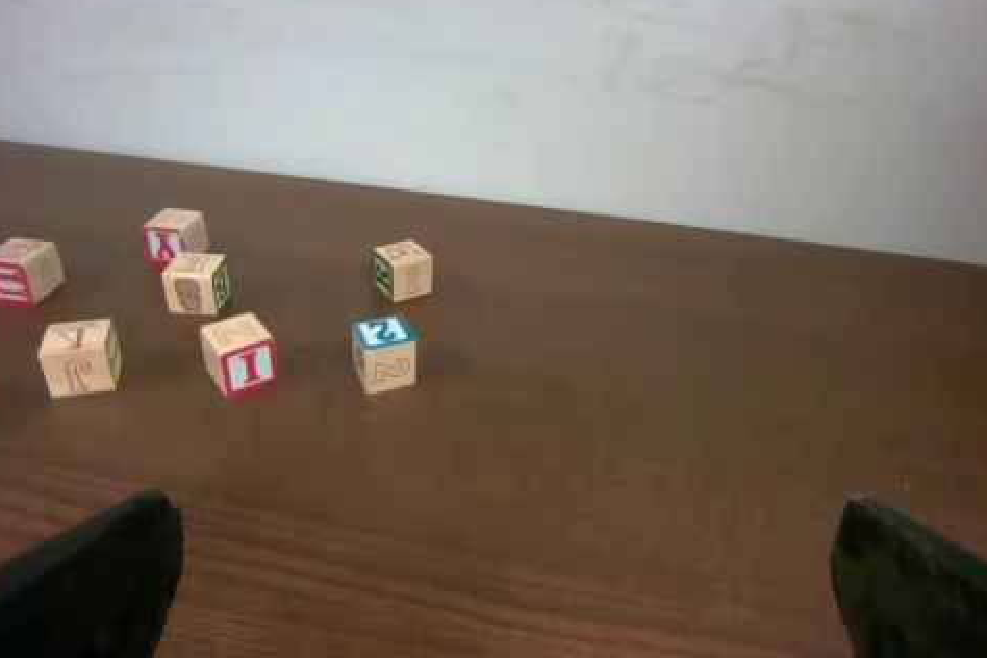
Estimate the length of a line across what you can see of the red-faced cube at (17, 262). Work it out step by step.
True size ~ 4.3 cm
Opposite edges: (7, 241), (37, 301)
Size in pixels = sqrt((37 - 7)**2 + (301 - 241)**2) = 67 px
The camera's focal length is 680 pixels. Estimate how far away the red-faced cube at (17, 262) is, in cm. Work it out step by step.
Depth = focal length * true size / size in pixels = 680 * 4.3 / 67 = 43.6 cm
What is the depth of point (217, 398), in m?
0.370
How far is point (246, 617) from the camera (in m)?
0.261
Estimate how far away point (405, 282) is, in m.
0.469
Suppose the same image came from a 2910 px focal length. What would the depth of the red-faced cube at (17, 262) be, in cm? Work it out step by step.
Depth = focal length * true size / size in pixels = 2910 * 4.3 / 67 = 186.8 cm
